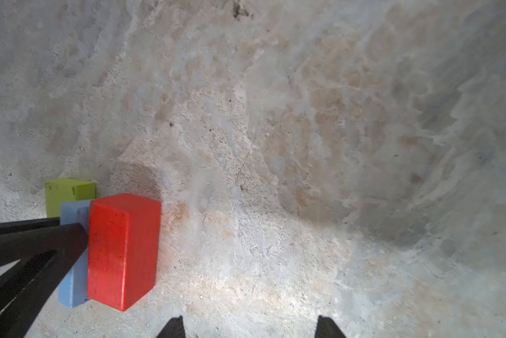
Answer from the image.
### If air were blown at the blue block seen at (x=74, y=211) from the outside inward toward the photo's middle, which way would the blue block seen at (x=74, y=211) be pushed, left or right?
Right

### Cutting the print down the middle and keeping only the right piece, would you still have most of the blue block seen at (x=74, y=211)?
No

